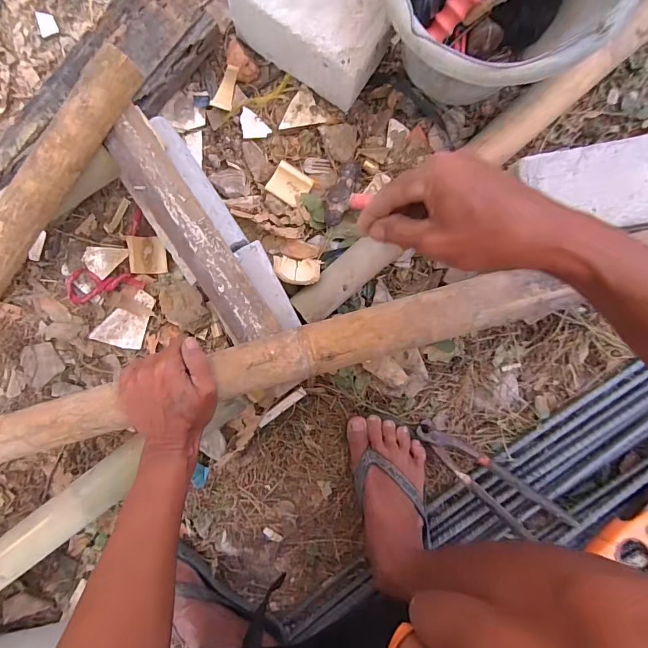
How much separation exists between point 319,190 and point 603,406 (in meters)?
0.509

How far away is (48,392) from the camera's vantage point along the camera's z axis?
1.892 ft

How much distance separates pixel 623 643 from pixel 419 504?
1.279 ft

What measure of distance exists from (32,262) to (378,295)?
0.539 metres

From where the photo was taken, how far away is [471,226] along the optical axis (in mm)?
274

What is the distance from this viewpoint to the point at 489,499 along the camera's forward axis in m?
0.563

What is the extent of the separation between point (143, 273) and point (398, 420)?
0.445 metres

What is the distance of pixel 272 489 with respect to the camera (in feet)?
1.935

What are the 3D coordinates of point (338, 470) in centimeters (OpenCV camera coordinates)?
(1.7, 22.1, 59.4)

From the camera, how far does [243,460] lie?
590 mm

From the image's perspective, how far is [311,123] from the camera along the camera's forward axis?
57.8cm

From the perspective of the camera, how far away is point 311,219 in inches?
22.98

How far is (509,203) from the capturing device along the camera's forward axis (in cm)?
26.0

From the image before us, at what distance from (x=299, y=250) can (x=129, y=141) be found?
261 millimetres

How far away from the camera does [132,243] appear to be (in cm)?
55.6

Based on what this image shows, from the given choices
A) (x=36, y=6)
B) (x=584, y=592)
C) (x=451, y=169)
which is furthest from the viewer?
(x=36, y=6)

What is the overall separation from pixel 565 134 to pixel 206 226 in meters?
0.513

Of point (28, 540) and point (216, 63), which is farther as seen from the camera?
point (216, 63)

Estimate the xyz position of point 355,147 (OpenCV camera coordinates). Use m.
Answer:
(0.041, -0.263, 0.589)

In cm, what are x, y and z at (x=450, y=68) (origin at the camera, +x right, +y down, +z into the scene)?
(12.9, -26.9, 42.9)

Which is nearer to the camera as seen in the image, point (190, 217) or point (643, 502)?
point (190, 217)

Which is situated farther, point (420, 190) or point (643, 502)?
point (643, 502)

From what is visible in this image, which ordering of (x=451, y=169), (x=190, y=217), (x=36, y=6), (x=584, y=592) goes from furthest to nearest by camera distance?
(x=36, y=6) → (x=190, y=217) → (x=451, y=169) → (x=584, y=592)
